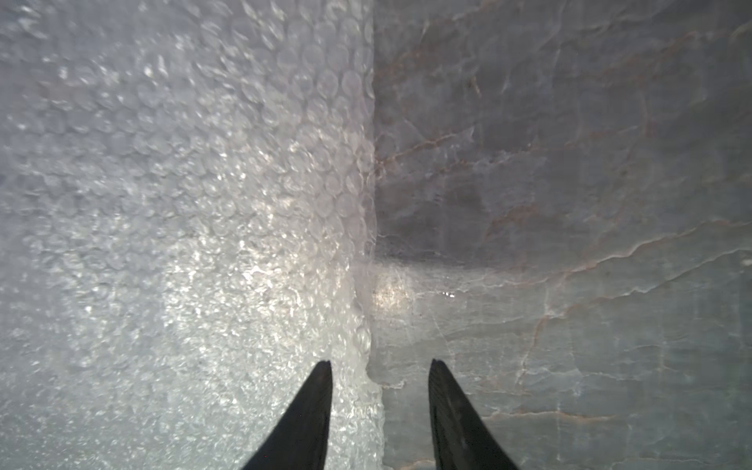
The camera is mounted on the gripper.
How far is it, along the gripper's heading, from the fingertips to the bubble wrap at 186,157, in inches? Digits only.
3
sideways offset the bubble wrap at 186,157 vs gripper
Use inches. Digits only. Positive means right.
-4
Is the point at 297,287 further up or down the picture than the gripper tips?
up
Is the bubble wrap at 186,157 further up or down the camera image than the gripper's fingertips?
up
